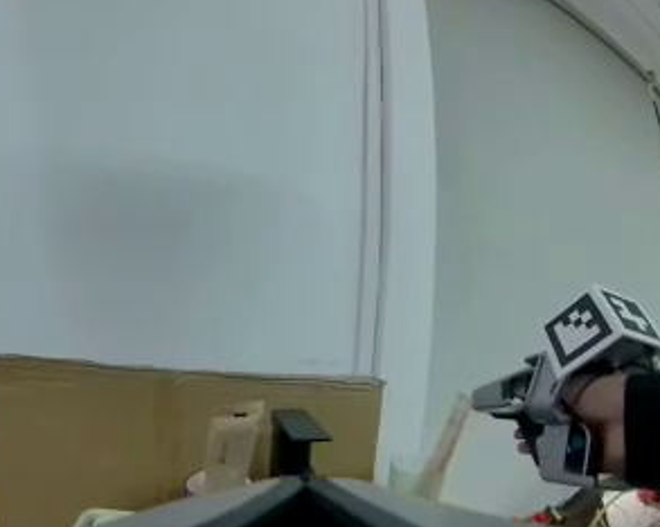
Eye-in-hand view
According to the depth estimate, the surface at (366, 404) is 18.7 inches from the camera.
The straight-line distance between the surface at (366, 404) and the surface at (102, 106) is 24.1 inches.
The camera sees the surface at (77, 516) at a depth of 12.8 inches.
